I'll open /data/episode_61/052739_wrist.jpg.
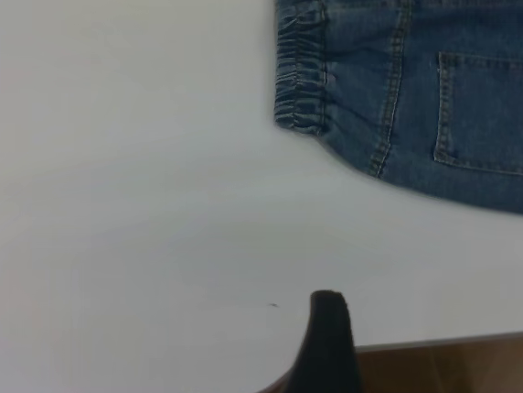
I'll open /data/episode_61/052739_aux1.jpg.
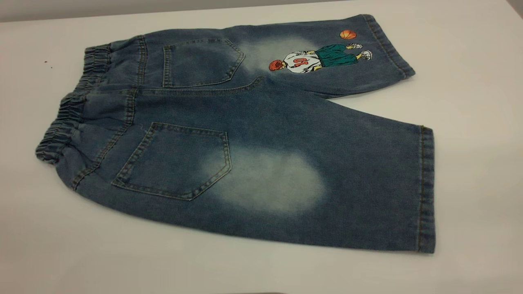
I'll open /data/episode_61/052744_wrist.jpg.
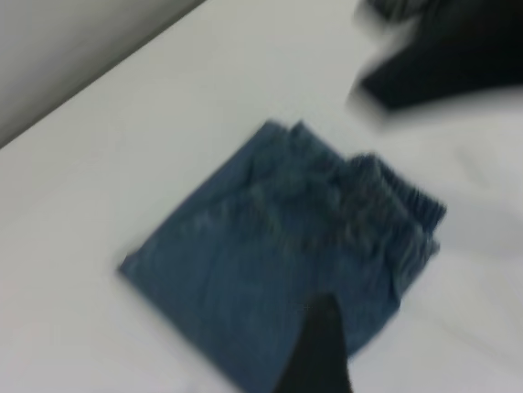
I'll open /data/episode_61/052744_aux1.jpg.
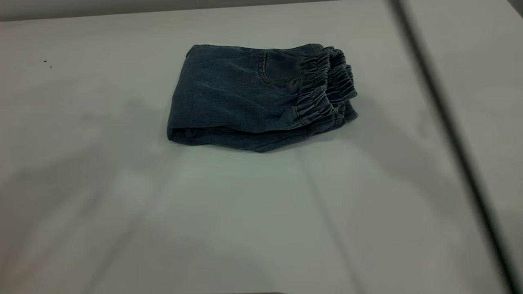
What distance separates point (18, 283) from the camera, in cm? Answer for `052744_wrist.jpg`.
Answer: About 41.4 cm.
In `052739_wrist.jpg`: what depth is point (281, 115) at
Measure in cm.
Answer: About 46.9 cm.
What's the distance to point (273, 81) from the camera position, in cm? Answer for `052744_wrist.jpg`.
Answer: About 51.8 cm.
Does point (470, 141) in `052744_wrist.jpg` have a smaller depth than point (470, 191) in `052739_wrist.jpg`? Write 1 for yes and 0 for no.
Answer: 0
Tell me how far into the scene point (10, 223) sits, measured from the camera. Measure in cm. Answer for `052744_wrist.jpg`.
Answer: About 43.3 cm.
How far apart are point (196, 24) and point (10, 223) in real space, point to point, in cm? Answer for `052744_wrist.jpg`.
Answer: About 25.2 cm.
